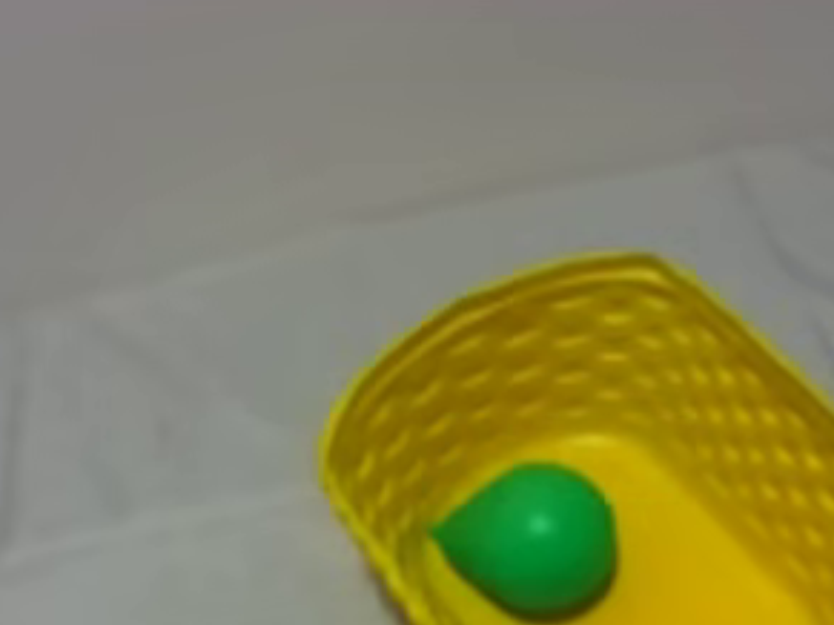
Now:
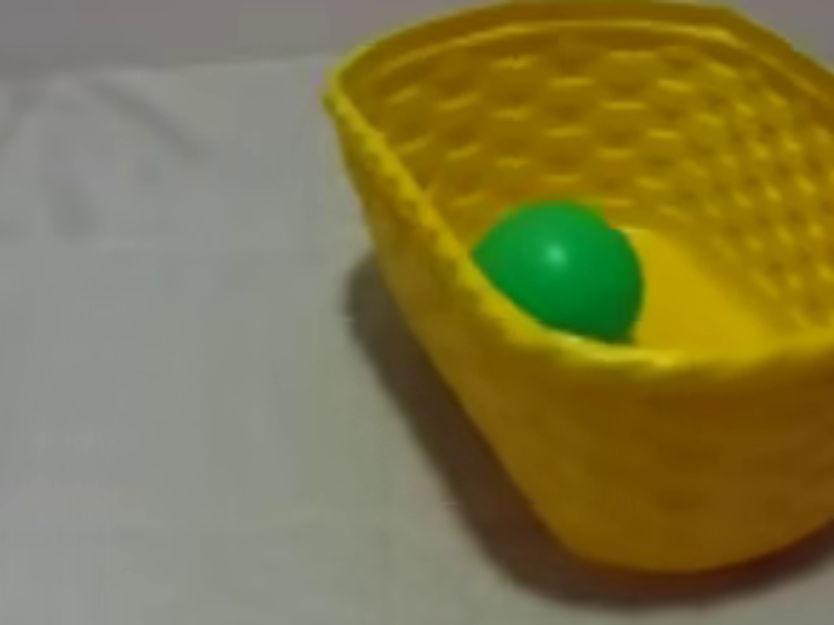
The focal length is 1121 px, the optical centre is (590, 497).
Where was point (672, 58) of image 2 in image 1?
[609, 298]
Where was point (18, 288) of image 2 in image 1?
[89, 588]
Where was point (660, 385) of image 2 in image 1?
out of view
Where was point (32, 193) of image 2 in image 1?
[65, 468]
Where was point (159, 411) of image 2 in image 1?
out of view
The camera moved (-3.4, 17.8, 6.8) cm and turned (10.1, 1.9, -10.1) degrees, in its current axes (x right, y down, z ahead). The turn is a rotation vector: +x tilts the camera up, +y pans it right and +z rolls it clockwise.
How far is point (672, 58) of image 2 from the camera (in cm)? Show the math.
Same point in image 1: (609, 298)
Lens distortion: too large to triangulate
Depth: about 43.0 cm
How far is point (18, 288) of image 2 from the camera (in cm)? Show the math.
Same point in image 1: (89, 588)
Lens distortion: too large to triangulate
Depth: about 42.9 cm
